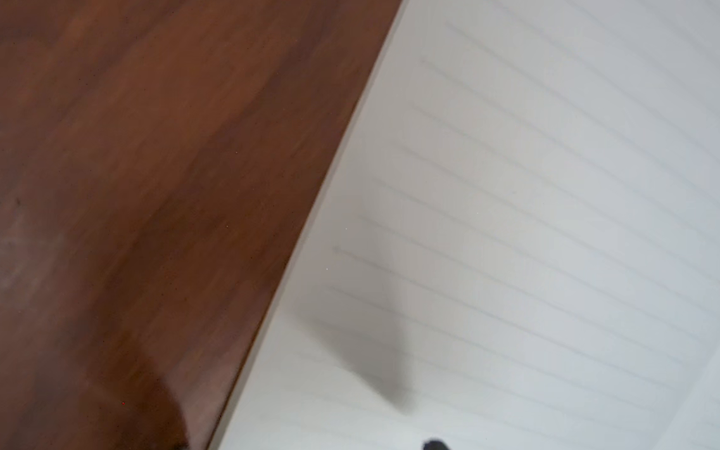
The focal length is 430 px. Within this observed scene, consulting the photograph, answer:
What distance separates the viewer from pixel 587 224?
11.2cm

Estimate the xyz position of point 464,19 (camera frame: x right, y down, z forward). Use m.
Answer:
(0.020, -0.038, 0.086)

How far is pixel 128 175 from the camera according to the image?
73mm

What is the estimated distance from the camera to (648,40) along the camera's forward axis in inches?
4.01

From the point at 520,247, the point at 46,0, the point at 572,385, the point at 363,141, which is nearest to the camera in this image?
the point at 46,0

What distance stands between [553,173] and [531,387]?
5.7cm

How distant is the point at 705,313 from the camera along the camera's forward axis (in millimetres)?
140

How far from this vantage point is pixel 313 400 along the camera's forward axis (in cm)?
10.2

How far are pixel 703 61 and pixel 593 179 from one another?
0.04m

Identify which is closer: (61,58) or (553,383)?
(61,58)

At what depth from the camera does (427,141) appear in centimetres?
9.1

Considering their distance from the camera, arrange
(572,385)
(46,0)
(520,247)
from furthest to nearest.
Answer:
(572,385) → (520,247) → (46,0)

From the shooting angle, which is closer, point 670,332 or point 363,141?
point 363,141

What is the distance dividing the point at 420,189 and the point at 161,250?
5.5 centimetres

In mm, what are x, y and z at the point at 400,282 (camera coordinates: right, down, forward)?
(9, 12, 101)

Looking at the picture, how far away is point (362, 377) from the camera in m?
0.10

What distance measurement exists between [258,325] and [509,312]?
63mm

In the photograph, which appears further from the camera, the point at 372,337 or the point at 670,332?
the point at 670,332

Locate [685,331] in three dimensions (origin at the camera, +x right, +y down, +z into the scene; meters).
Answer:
(0.095, 0.029, 0.139)

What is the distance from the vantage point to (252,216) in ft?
0.28

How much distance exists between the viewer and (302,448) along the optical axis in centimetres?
10.5

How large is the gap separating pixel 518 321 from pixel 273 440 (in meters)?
0.07

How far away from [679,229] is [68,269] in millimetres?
147
